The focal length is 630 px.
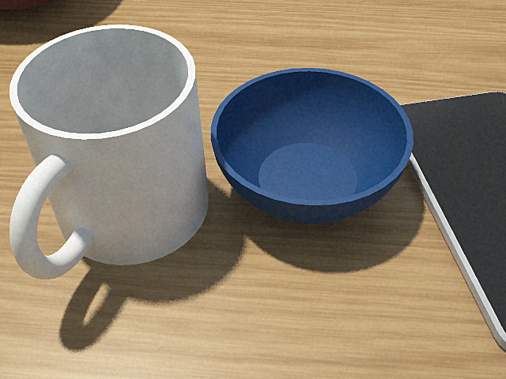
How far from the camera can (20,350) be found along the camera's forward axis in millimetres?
271

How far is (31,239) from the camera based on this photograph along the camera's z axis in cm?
24.1

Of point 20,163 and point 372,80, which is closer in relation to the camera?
point 20,163

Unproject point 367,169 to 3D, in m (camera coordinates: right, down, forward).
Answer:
(0.059, -0.010, 0.329)

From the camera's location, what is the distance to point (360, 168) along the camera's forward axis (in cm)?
33.3

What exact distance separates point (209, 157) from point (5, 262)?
0.117 metres

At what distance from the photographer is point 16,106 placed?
0.831 feet

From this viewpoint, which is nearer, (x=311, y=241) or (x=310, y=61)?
(x=311, y=241)

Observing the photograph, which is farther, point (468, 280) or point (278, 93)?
point (278, 93)

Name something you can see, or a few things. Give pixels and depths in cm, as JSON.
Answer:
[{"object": "bowl", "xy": [311, 144], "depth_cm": 34.8}]

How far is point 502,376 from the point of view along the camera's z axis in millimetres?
260

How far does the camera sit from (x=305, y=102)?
347mm

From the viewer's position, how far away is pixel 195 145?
28.0 cm

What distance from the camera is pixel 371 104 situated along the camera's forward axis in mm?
332

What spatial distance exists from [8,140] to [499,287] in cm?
27.0

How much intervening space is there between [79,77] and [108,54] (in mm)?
18

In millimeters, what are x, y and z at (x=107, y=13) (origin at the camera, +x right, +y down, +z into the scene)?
(-103, -125, 448)

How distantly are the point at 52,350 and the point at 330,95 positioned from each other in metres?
0.190
